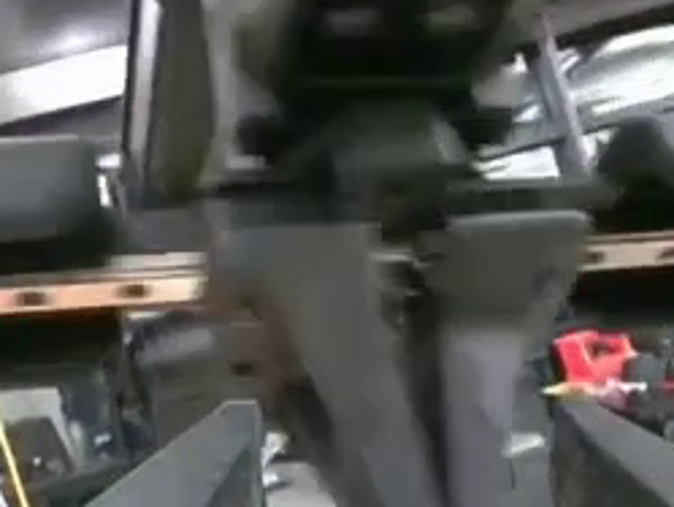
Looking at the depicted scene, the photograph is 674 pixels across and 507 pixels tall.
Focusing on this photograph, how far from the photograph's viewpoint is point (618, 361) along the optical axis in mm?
2554

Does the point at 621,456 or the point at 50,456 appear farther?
the point at 50,456

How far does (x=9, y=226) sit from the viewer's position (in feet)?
0.503

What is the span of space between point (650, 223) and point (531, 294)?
43 mm

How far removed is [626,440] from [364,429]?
6.9cm

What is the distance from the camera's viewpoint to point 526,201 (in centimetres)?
18.2

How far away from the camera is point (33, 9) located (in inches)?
134.13

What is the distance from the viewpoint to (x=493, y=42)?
0.523 ft

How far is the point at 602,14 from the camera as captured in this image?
12.552 feet

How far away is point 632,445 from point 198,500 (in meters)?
0.044

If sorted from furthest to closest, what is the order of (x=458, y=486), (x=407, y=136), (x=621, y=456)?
(x=407, y=136), (x=458, y=486), (x=621, y=456)

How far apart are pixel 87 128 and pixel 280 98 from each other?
342.1 cm

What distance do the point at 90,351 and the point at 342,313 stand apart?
2.53 inches

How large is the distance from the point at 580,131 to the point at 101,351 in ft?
12.678

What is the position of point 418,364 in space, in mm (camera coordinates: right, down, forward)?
(16, 22, 171)

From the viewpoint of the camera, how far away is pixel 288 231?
0.159m

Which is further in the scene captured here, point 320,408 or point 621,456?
point 320,408

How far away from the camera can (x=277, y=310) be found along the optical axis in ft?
0.518

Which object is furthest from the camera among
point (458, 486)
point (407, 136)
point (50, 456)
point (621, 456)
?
point (50, 456)

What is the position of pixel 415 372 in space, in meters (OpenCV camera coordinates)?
(0.015, 0.023, 0.170)

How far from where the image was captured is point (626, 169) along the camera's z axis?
0.619ft

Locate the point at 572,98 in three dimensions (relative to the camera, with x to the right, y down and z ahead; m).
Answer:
(1.037, -0.676, 3.884)

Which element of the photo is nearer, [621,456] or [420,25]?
[621,456]
